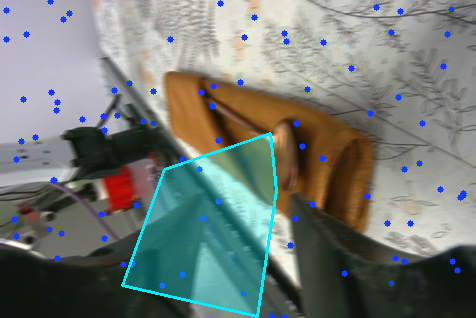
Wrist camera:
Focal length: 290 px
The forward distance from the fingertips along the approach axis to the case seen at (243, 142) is ten centimetres.
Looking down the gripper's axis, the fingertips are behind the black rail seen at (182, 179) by twenty centimetres.
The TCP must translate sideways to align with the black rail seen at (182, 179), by eleven centimetres left.
